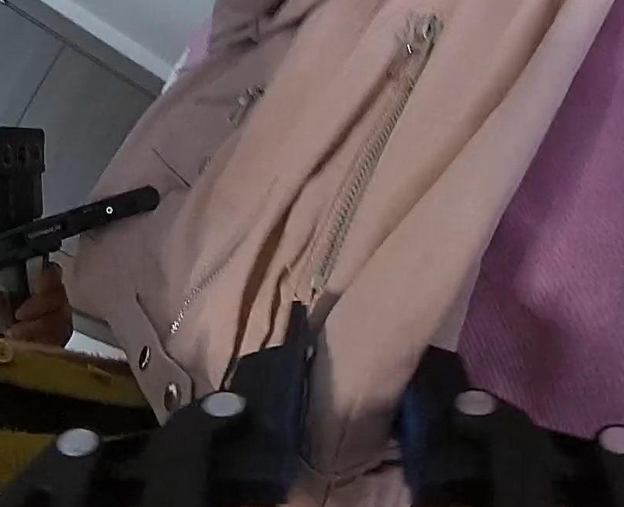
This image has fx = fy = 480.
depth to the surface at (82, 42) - 53.4 inches
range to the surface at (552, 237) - 4.7 inches
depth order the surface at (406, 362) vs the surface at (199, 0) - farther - the surface at (199, 0)
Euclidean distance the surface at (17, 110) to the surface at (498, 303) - 63.7 inches
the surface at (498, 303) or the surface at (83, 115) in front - the surface at (498, 303)
